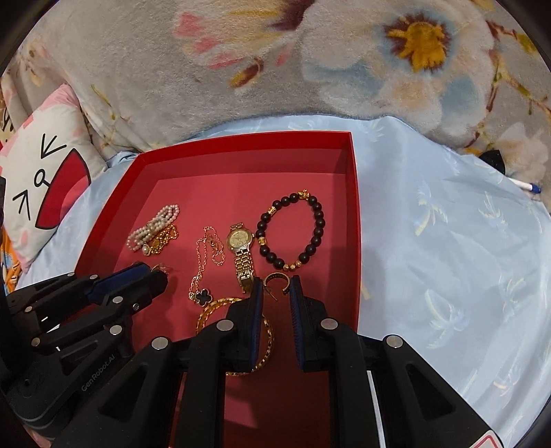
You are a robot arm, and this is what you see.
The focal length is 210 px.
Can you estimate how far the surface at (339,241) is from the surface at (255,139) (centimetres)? 11.4
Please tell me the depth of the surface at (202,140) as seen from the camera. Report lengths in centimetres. 18.8
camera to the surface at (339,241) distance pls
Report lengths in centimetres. 15.8
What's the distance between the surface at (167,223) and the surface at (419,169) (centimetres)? 26.1
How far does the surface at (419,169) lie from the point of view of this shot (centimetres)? 17.0
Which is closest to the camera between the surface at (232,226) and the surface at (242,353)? surface at (242,353)
